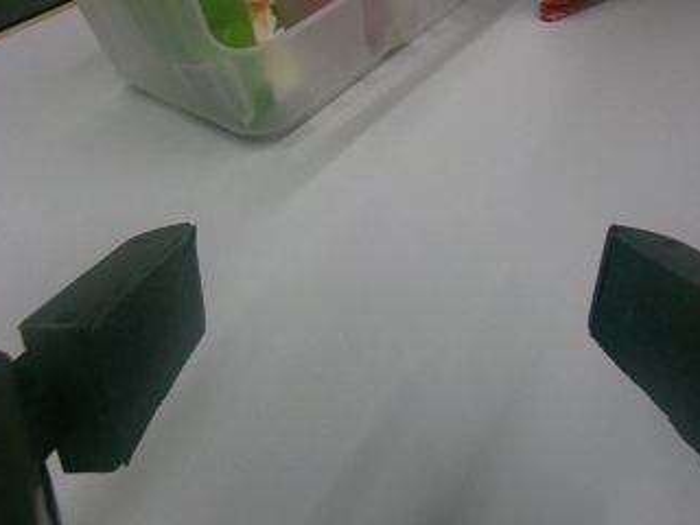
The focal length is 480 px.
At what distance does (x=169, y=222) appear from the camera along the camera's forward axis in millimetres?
212

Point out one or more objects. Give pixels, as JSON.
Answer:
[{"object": "red pouch", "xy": [567, 12]}]

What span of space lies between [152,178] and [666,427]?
9.12 inches

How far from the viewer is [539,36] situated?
11.67 inches

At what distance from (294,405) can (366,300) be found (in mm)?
46

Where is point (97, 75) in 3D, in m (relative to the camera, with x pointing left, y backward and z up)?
(0.161, -0.306, 0.119)

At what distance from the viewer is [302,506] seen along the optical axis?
13.2cm

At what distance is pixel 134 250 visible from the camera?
0.091 metres

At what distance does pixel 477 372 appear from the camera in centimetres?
15.3

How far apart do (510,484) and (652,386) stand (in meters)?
0.065

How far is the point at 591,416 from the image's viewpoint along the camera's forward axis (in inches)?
5.55

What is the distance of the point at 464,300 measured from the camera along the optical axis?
0.564ft

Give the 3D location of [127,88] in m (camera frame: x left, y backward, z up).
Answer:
(0.135, -0.292, 0.106)

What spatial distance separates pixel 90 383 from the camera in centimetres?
6.9

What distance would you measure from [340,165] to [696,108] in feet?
0.608

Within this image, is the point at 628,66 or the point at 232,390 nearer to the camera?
the point at 232,390

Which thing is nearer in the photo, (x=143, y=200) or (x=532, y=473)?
(x=532, y=473)
